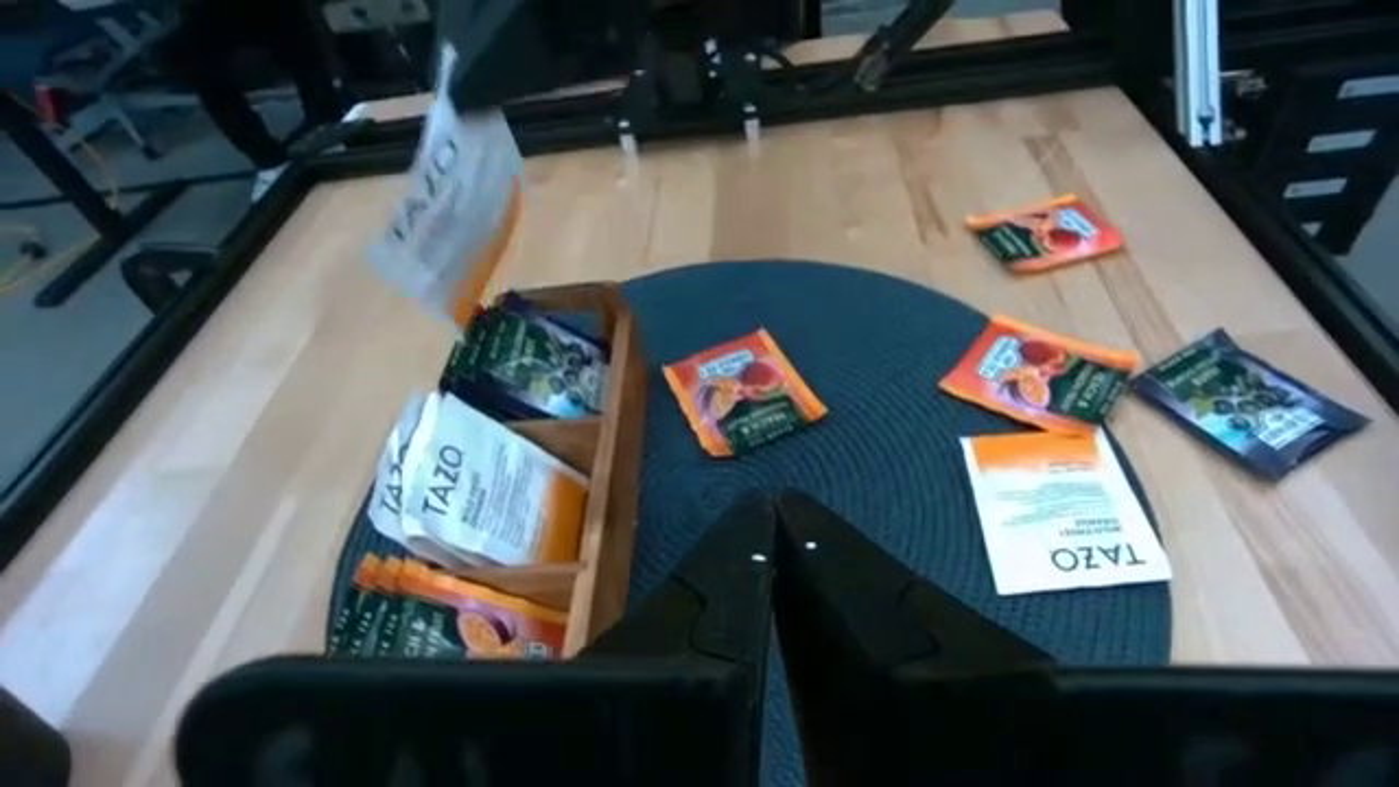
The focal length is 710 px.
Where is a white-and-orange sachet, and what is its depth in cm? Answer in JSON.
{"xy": [1056, 508], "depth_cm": 30.9}
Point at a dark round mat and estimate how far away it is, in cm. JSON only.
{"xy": [877, 473], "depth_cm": 34.0}
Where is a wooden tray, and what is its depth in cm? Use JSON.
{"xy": [606, 473], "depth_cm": 30.6}
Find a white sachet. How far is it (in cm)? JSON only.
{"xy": [473, 492], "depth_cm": 29.3}
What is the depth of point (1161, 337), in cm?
37.3
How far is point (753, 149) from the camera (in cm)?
57.7
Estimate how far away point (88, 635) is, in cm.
34.7
